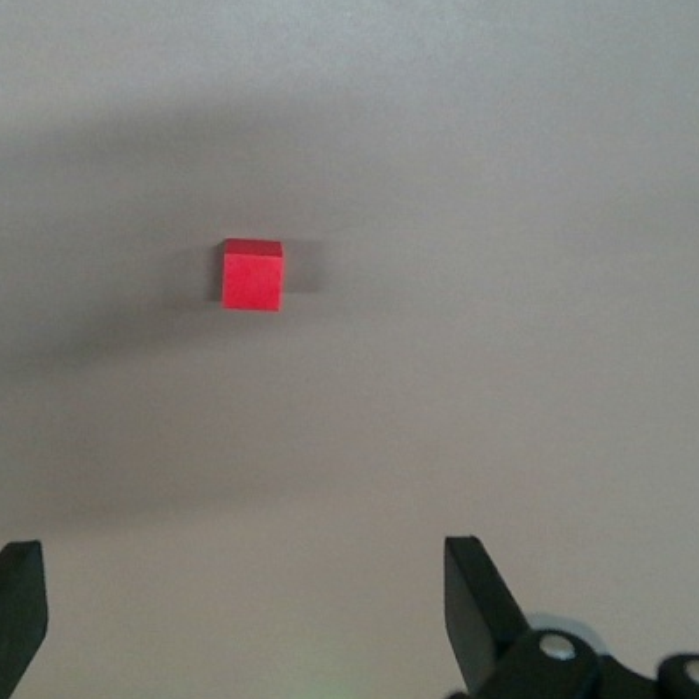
Along the approach axis only, how far from the fingertips to the red cube @ (249, 275), in centimetres? Leave out the unit.
24.6

Which vertical adjustment, up or down in the camera picture, aims the jaws straight at the red cube @ (249, 275)?
up

